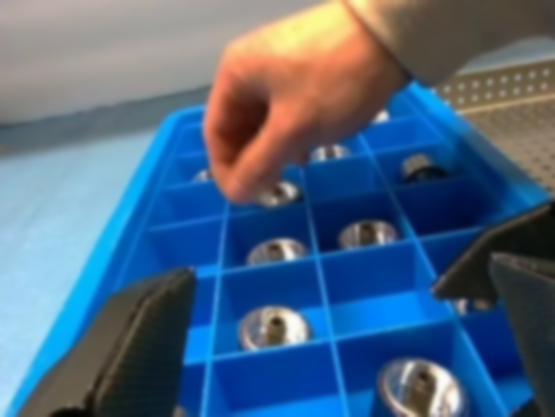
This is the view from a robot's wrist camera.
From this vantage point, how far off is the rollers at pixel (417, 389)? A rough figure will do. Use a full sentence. The estimated depth of the rollers at pixel (417, 389) from the camera is 163 mm.
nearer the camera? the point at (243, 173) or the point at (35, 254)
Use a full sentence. Between the point at (35, 254) and the point at (243, 173), the nearer to the camera turns out to be the point at (243, 173).
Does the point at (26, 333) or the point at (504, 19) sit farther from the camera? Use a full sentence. In terms of distance to the camera, between the point at (26, 333) and the point at (504, 19) the larger belongs to the point at (26, 333).
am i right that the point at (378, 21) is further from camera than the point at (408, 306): no
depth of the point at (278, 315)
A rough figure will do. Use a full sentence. The distance between the lens and the point at (278, 315) is 206 mm.
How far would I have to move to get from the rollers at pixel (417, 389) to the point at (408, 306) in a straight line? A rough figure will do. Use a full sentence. The estimated distance from the point at (408, 306) to the rollers at pixel (417, 389) is 70 mm.
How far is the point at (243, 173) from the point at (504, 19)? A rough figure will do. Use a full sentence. The distance from the point at (243, 173) to the point at (504, 19) is 134 mm.
